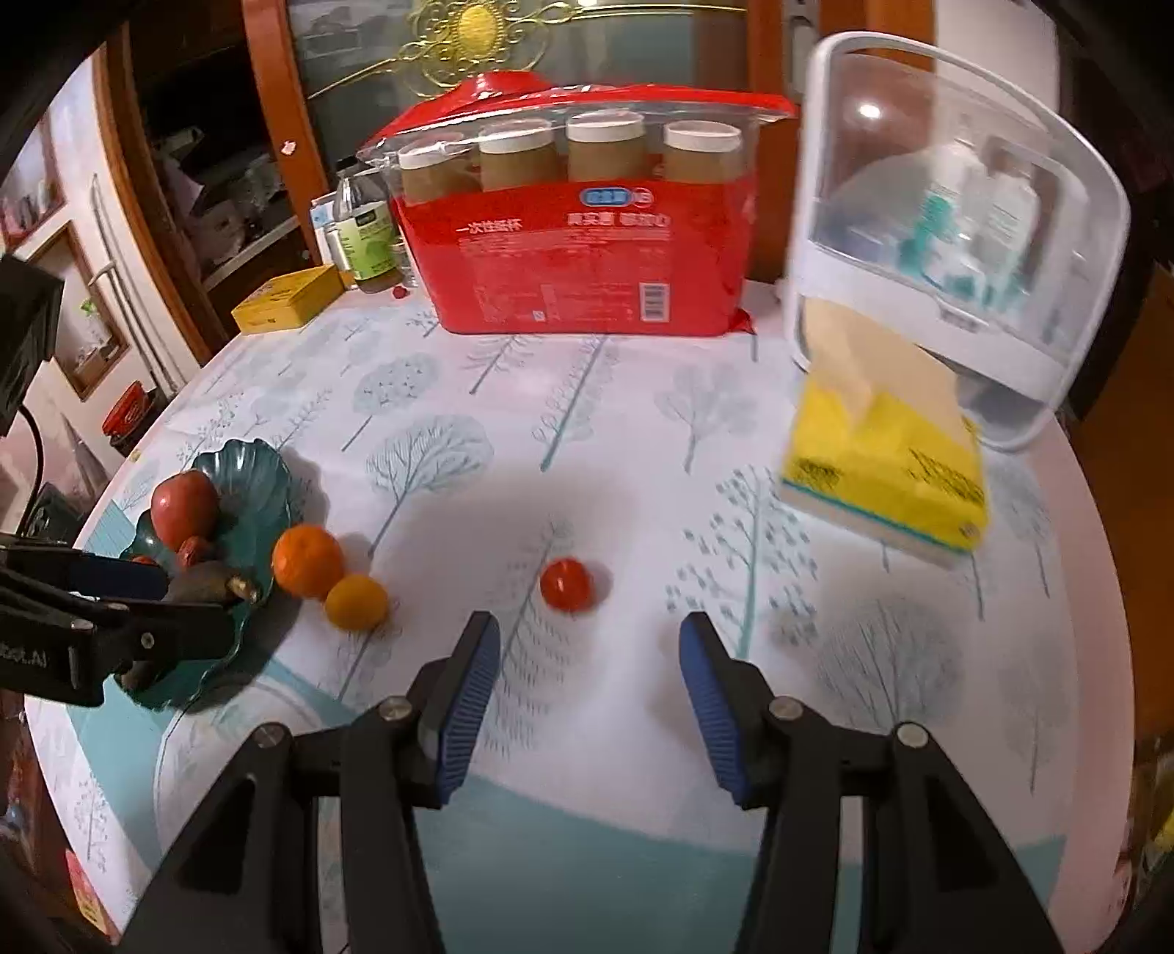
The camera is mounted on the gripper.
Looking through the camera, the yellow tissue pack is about 20.3 cm away.
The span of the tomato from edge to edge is 2.6 cm.
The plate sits 29.5 cm from the camera.
